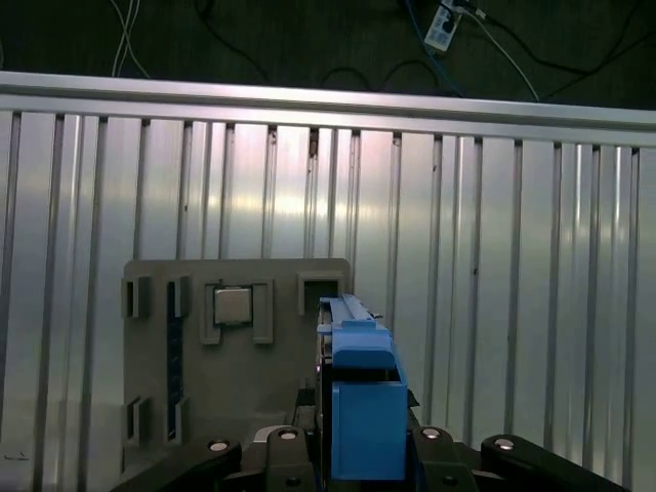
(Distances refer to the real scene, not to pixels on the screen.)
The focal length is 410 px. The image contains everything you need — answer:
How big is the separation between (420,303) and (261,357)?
157 mm

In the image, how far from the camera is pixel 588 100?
127.8 centimetres

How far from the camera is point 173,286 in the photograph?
1.168ft

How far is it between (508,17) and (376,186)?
1.23 metres

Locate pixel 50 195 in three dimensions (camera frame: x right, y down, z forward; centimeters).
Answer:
(-25.8, -5.2, 37.8)

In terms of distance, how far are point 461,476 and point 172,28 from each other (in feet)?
4.67

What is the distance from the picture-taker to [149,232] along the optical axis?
15.03 inches

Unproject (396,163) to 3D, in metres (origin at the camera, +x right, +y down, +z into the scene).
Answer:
(0.069, -0.086, 0.399)

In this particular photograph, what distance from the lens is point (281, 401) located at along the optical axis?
372 millimetres

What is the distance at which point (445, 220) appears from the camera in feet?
1.29

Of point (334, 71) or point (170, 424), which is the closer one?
point (170, 424)

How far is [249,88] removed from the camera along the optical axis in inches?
15.24

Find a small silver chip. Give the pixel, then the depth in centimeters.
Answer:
(233, 304), 36.5 centimeters

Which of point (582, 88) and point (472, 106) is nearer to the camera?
point (472, 106)

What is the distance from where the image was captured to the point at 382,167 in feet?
1.29

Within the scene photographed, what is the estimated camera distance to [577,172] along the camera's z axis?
0.40m

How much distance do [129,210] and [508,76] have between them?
1.27 m

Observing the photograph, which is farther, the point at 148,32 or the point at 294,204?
the point at 148,32
